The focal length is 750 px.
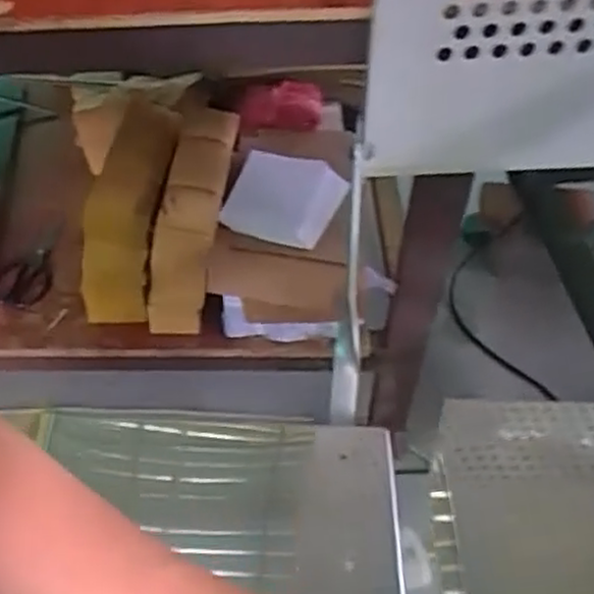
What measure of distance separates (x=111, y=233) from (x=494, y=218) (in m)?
0.848

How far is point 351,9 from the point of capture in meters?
0.699

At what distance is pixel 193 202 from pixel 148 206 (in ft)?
0.228

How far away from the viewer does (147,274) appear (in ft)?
3.391

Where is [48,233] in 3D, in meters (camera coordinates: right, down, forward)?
(-0.411, -0.105, 1.185)

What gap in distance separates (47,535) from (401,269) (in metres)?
0.732

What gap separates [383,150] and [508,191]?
3.160ft

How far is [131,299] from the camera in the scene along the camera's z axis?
1.062 m

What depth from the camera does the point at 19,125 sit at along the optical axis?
54.50 inches

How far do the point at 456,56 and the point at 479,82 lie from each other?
0.029 m

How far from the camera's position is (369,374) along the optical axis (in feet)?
3.762

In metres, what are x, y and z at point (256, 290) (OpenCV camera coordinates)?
(-0.057, -0.009, 0.972)

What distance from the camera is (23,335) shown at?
3.487ft

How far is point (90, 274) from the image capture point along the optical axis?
1040mm

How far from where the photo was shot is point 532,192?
1.500 metres

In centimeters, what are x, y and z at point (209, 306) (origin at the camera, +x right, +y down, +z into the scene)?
(-13.2, 1.3, 108.6)

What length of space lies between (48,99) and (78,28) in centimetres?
70.5

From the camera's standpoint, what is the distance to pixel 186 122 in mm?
1070
